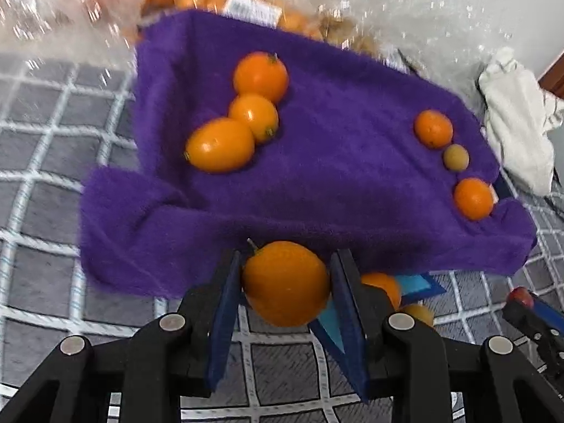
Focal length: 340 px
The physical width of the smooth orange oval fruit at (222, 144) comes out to 4.1 centimeters.
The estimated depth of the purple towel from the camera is 25.3 centimeters.
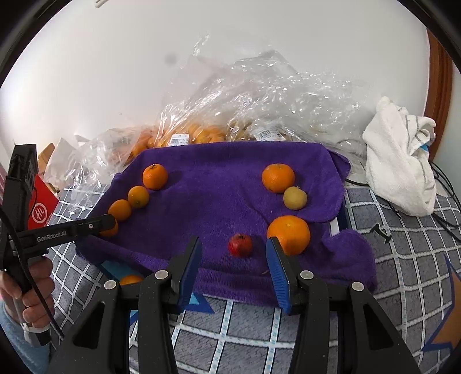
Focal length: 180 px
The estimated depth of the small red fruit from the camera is 15.8 centimeters.
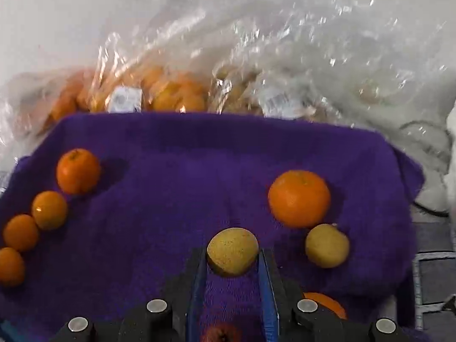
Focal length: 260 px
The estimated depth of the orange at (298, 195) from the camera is 16.0 centimeters.
